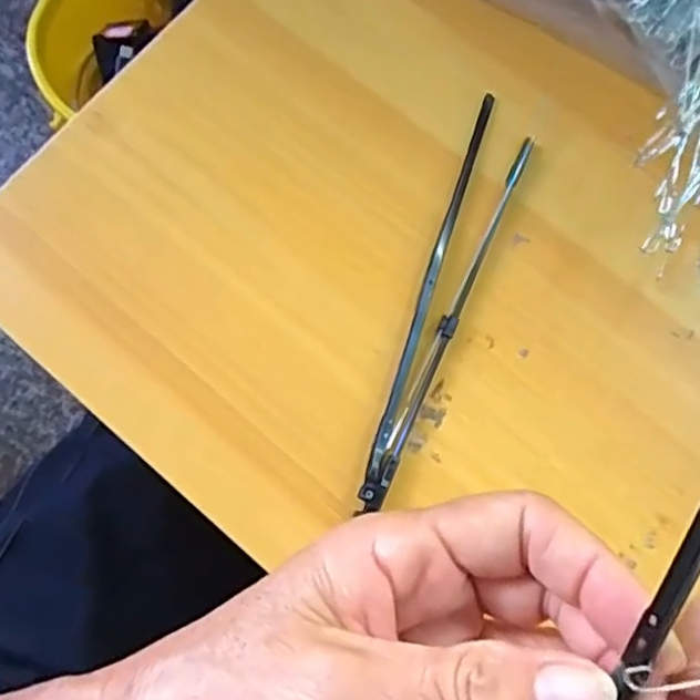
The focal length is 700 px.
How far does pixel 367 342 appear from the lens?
11.18 inches

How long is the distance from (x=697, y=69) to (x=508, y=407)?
0.147m

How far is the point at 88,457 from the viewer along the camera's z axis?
35.2cm

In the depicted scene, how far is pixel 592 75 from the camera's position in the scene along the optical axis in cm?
30.6

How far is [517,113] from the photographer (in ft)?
0.998

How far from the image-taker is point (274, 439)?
27.8 cm

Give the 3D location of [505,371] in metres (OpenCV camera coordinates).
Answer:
(0.063, 0.009, 0.281)

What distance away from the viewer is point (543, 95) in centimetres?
30.6

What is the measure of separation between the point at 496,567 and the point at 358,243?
0.520ft

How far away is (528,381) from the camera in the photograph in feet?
0.920

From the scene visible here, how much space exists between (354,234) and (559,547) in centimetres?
16.6

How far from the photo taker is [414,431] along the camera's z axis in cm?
27.6

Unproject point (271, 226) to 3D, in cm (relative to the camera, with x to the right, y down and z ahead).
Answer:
(-3.3, -5.2, 29.4)

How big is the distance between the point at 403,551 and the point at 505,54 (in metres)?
0.234

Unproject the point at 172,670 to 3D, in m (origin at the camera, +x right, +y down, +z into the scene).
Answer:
(-0.043, 0.078, 0.170)

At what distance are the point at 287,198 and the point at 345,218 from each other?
1.02 inches

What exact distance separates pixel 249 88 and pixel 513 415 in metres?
0.179

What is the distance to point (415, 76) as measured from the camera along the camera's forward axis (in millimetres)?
308
